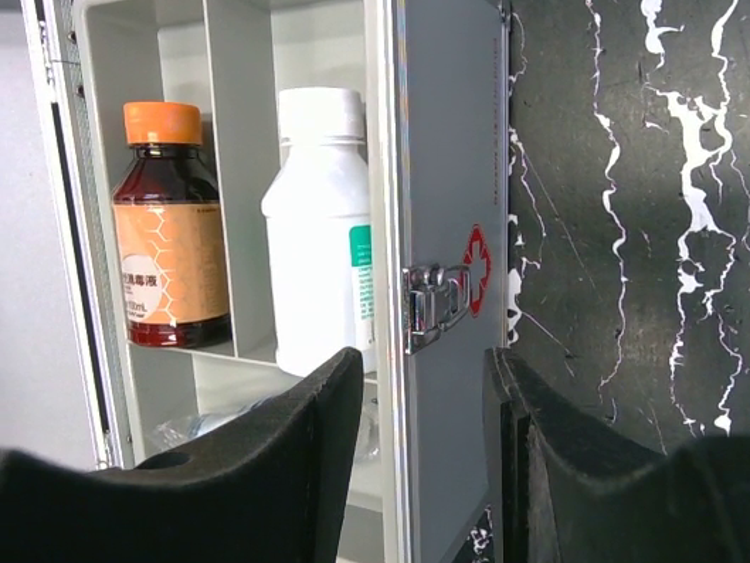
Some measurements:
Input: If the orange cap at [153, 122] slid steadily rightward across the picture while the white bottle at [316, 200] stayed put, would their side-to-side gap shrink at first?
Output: yes
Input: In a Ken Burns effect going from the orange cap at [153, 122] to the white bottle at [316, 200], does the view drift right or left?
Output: right
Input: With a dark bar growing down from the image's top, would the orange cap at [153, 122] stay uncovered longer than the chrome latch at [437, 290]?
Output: no
